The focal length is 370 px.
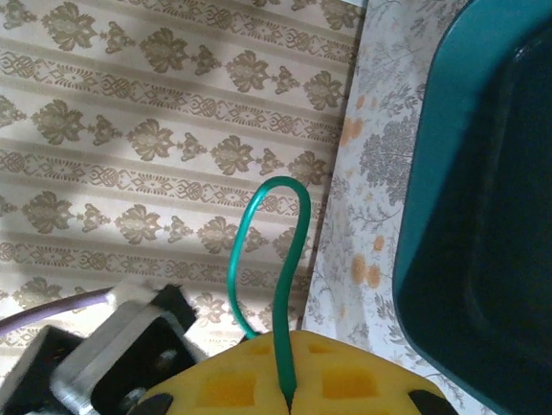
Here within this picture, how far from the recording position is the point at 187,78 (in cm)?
60.2

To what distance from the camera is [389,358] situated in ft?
1.258

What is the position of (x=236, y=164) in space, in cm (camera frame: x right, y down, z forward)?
(-6.7, -7.4, 64.4)

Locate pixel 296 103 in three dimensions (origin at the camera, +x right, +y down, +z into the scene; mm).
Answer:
(35, -180, 649)

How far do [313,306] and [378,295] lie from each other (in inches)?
7.64

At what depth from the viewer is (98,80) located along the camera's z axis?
0.573 meters

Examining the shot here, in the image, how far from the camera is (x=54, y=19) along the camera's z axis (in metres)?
0.546

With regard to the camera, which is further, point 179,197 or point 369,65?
point 179,197

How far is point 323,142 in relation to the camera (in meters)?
0.673

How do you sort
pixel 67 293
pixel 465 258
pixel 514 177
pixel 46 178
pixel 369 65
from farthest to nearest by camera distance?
pixel 67 293 > pixel 46 178 > pixel 369 65 > pixel 465 258 > pixel 514 177

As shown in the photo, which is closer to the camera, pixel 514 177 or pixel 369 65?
pixel 514 177

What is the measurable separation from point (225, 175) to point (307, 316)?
0.896 feet

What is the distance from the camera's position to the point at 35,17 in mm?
540

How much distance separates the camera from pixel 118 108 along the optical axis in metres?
0.587

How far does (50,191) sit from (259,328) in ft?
1.399

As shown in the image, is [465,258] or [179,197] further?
[179,197]

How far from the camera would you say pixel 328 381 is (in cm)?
7.1

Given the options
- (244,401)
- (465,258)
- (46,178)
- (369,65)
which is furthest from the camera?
(46,178)

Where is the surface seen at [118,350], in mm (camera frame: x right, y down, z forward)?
(-60, 54, 141)

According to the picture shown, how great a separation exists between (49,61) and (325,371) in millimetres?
642

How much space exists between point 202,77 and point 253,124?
0.363ft

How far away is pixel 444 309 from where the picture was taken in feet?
0.917

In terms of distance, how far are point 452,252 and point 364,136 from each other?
0.265 m
